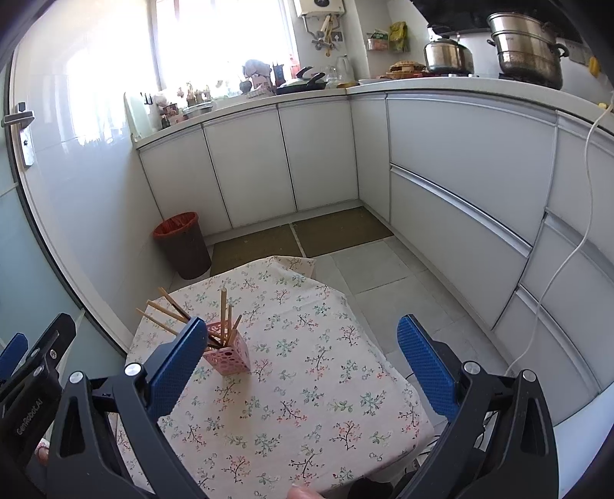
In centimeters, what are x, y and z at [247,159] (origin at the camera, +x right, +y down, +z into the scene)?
(-29.8, -50.7, 117.9)

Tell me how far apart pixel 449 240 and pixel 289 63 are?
167.5 centimetres

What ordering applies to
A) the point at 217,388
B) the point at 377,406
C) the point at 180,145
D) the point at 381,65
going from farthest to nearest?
the point at 381,65, the point at 180,145, the point at 217,388, the point at 377,406

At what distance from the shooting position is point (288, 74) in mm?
1399

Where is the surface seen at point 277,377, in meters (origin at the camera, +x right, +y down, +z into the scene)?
(-0.052, 0.249, 0.426)

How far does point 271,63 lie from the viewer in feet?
4.472

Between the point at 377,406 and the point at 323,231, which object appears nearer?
the point at 377,406

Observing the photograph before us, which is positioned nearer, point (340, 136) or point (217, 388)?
point (217, 388)

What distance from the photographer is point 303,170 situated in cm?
128.6

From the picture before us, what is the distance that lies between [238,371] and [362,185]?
122.8 cm

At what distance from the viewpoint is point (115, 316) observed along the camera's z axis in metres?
0.516

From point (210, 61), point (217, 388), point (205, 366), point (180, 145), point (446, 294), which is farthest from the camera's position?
point (210, 61)

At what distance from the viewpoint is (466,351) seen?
0.604 meters

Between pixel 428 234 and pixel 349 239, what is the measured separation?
481 mm

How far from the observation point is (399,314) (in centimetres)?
80.6

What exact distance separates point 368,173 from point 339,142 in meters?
0.248

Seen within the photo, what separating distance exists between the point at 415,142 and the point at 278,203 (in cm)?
85.8

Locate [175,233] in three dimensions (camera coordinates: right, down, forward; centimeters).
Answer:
(-61.2, -9.3, 101.2)

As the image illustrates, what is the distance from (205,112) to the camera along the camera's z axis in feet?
4.292

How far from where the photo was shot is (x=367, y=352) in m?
0.443

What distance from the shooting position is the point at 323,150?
1.244 meters

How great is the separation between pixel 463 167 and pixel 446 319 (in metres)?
0.532

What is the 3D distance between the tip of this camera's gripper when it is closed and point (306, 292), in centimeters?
49.5

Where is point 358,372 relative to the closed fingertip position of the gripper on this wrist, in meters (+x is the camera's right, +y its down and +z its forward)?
(0.106, 0.194, 0.279)

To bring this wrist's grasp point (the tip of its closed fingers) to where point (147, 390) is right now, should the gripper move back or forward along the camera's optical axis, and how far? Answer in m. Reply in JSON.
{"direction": "back", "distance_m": 0.069}

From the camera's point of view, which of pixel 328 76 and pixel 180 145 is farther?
pixel 328 76

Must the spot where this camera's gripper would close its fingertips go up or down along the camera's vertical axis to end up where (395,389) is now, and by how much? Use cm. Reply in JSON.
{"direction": "down", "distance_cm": 21.6}
